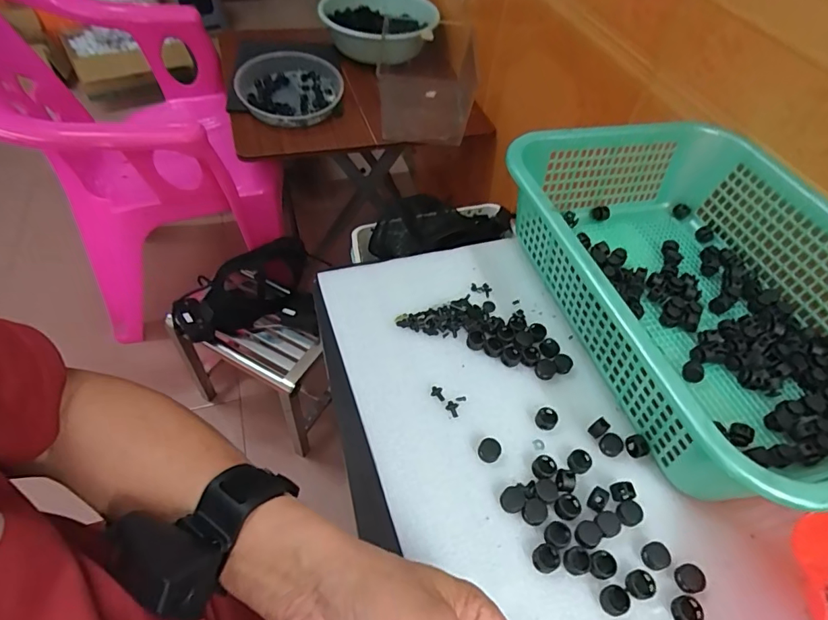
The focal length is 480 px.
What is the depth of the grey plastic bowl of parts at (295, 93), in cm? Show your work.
Opposite edges: (233, 88), (344, 88)
Physical span ≈ 24.5 cm
Apparent span = 344 − 233 = 111 px
Distance = focal length × physical span / apparent span = 480 × 24.5 / 111 = 105.9 cm
